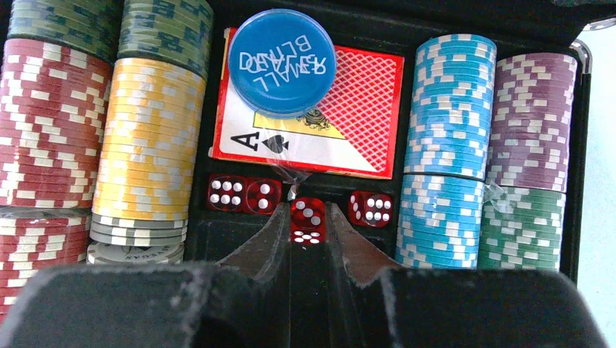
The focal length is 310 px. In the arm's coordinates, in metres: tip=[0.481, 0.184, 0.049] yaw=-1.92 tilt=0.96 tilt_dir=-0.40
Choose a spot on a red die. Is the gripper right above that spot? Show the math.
Red die: pixel (309, 221)
Going straight down, the gripper lands at: (309, 211)
Error right in the image ≈ 0.000 m
Error up in the image ≈ -0.005 m
Image right, in the arm's axes = (cos(yaw), sin(yaw)) = (cos(-1.92), sin(-1.92)) = (-0.342, -0.940)
Image up, in the arm's axes = (-sin(yaw), cos(yaw)) = (0.940, -0.342)
Move = error right * image right + error up * image up = 0.000 * (-0.342, -0.940) + (-0.005) * (0.940, -0.342) = (-0.005, 0.002) m
Target = tip + move = (0.481, 0.184) + (-0.005, 0.002) = (0.476, 0.186) m
Length of the move = sqrt((-0.005)^2 + 0.002^2) = 0.005 m
Lined up (within 0.02 m)? 0.005 < 0.02, so yes
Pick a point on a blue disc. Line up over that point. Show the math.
Blue disc: pixel (282, 61)
Going straight down, the gripper lands at: (309, 211)
Error right in the image ≈ -0.014 m
Error up in the image ≈ 0.070 m
Image right, in the arm's axes = (cos(yaw), sin(yaw)) = (cos(-1.92), sin(-1.92)) = (-0.342, -0.940)
Image up, in the arm's axes = (-sin(yaw), cos(yaw)) = (0.940, -0.342)
Move = error right * image right + error up * image up = -0.014 * (-0.342, -0.940) + 0.070 * (0.940, -0.342) = (0.071, -0.011) m
Target = tip + move = (0.481, 0.184) + (0.071, -0.011) = (0.552, 0.173) m
Length of the move = sqrt(0.071^2 + (-0.011)^2) = 0.072 m
Lined up to begin with (within 0.02 m)? 0.072 >= 0.02, so no
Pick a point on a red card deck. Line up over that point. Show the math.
Red card deck: pixel (349, 109)
Going straight down, the gripper lands at: (309, 211)
Error right in the image ≈ 0.021 m
Error up in the image ≈ 0.051 m
Image right, in the arm's axes = (cos(yaw), sin(yaw)) = (cos(-1.92), sin(-1.92)) = (-0.342, -0.940)
Image up, in the arm's axes = (-sin(yaw), cos(yaw)) = (0.940, -0.342)
Move = error right * image right + error up * image up = 0.021 * (-0.342, -0.940) + 0.051 * (0.940, -0.342) = (0.041, -0.037) m
Target = tip + move = (0.481, 0.184) + (0.041, -0.037) = (0.522, 0.147) m
Length of the move = sqrt(0.041^2 + (-0.037)^2) = 0.055 m
Lined up to begin with (within 0.02 m)? 0.055 >= 0.02, so no
